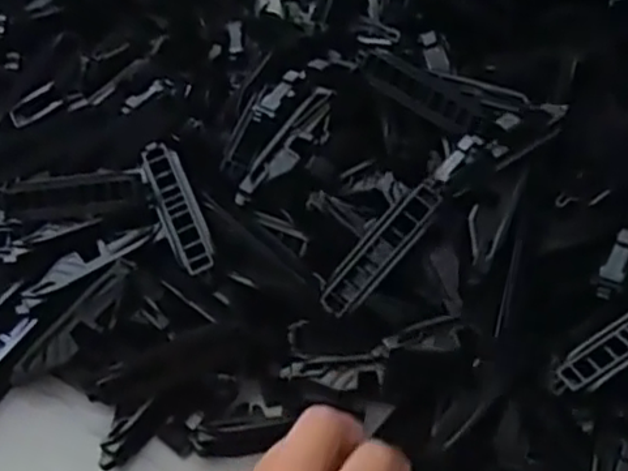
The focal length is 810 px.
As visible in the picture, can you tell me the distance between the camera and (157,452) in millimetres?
379

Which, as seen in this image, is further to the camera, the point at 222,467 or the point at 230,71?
the point at 230,71

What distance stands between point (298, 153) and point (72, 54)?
0.15 metres

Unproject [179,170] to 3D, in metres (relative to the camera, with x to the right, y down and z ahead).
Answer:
(-0.067, -0.033, 0.404)

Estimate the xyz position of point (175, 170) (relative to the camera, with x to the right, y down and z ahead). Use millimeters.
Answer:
(-69, -33, 403)

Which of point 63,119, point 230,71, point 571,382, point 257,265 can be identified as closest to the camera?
point 571,382

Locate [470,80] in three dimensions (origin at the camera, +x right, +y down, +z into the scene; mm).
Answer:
(84, -84, 440)

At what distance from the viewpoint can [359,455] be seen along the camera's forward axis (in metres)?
0.31

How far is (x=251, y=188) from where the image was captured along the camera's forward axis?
0.40 m

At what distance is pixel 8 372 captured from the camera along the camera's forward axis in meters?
0.39

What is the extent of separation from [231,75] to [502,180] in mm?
195

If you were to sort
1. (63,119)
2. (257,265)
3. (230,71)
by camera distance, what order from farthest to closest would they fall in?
(230,71)
(63,119)
(257,265)

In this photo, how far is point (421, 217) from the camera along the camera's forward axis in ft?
1.23

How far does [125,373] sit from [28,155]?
133 mm

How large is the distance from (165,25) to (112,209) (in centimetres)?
18.9

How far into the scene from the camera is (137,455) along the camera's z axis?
0.38 meters

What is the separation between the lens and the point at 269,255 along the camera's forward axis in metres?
0.39

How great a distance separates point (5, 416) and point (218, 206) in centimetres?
14.6

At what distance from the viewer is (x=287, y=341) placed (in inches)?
15.53

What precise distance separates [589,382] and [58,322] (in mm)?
245

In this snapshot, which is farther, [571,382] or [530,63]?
[530,63]

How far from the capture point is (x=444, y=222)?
0.39m

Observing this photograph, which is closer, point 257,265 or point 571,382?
point 571,382
